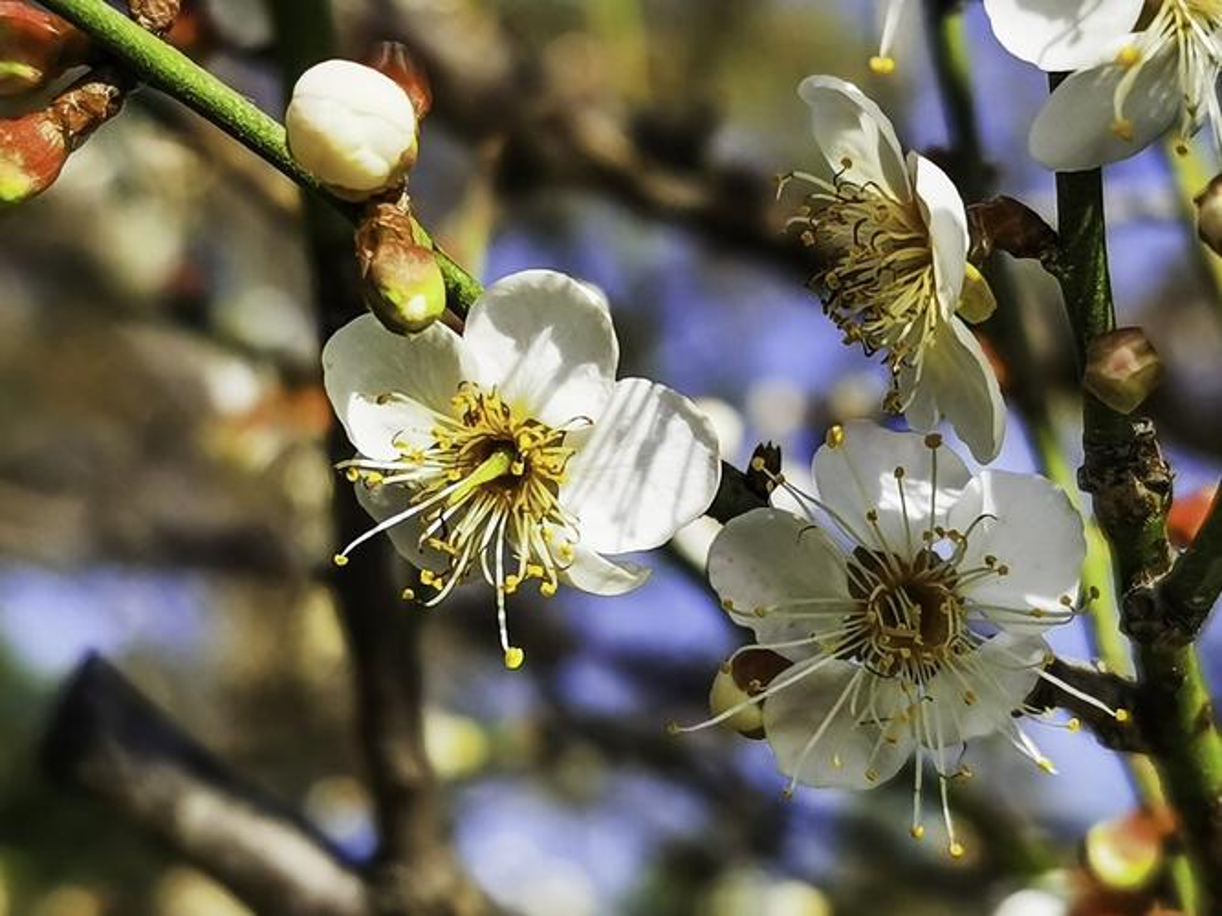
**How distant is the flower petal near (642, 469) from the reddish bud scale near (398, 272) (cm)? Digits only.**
2.4

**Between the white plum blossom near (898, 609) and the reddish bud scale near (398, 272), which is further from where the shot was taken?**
white plum blossom

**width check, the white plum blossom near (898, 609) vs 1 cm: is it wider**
yep

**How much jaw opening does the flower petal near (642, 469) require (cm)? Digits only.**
1.1

